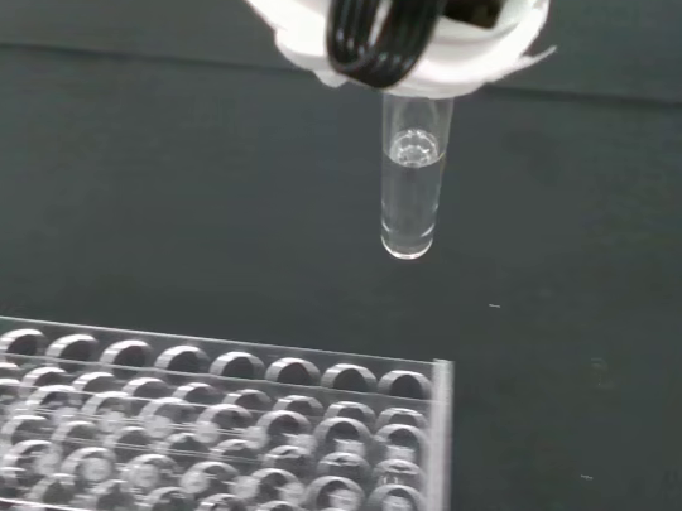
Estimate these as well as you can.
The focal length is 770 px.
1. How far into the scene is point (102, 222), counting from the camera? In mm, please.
About 470 millimeters
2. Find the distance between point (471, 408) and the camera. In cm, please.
About 39.2 centimeters
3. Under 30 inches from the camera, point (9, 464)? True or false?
True
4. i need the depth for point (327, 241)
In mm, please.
About 460 millimeters
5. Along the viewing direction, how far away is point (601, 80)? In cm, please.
About 54.9 centimeters
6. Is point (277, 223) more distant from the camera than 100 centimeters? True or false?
False
